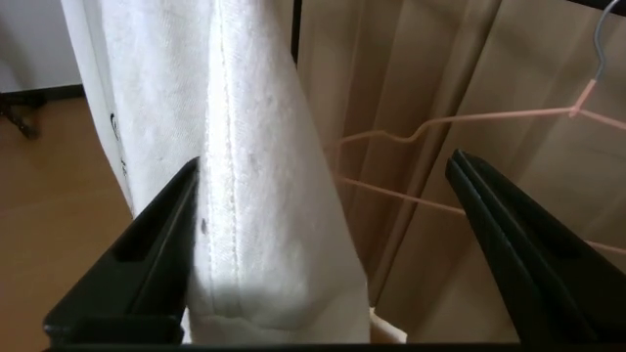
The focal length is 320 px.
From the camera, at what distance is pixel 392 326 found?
1.176 meters
